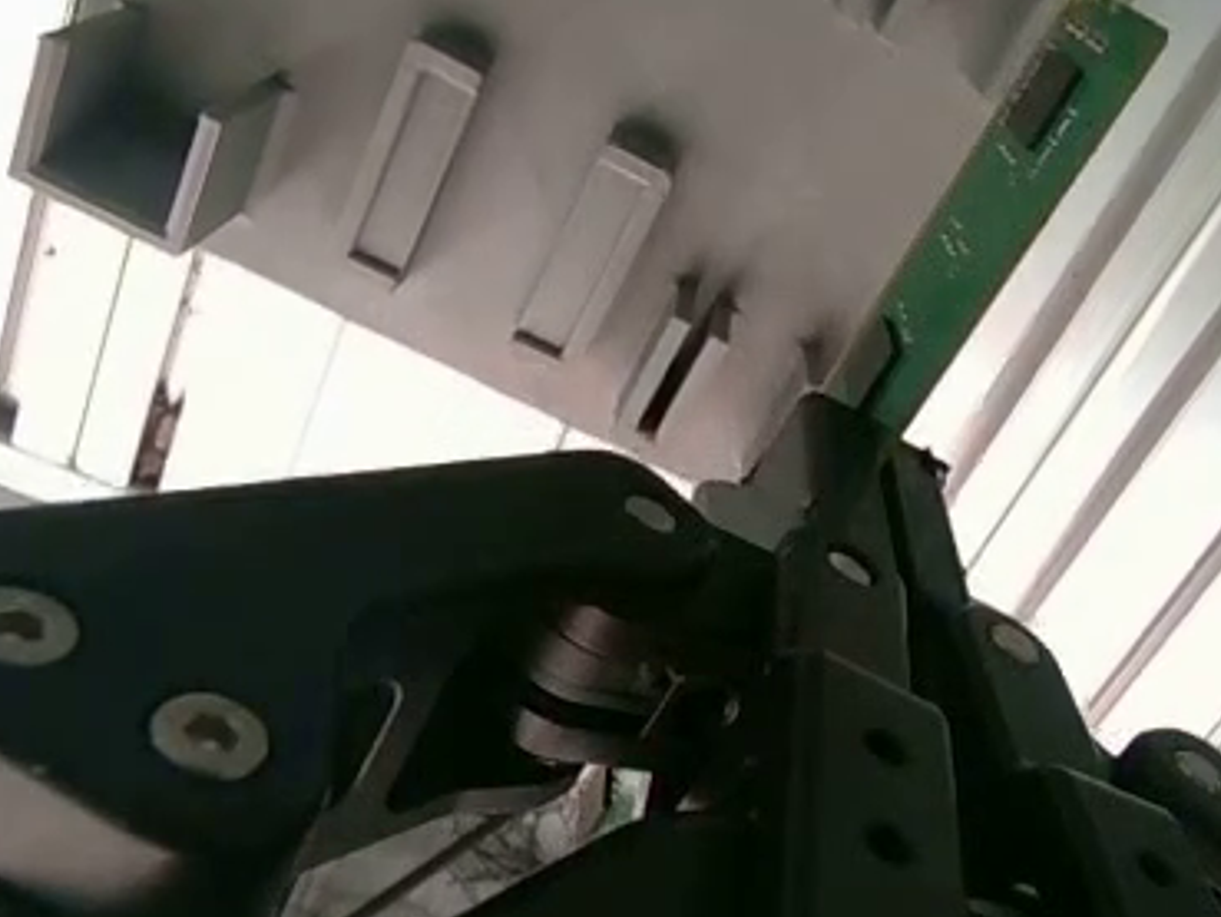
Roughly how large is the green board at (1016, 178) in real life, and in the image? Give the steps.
Real span ≈ 5.6 cm
Endpoints: (867, 408), (1127, 8)
Apparent span = √((1127 − 867)² + (408 − 8)²) = 477 px
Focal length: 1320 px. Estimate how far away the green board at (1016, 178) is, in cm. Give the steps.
Depth = focal length × real span / apparent span = 1320 × 5.6 / 477 = 15.5 cm
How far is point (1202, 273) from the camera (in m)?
0.33
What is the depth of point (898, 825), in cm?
8.7
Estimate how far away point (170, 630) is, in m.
0.08
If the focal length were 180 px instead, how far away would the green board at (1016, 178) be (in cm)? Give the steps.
Depth = focal length × real span / apparent span = 180 × 5.6 / 477 = 2.1 cm
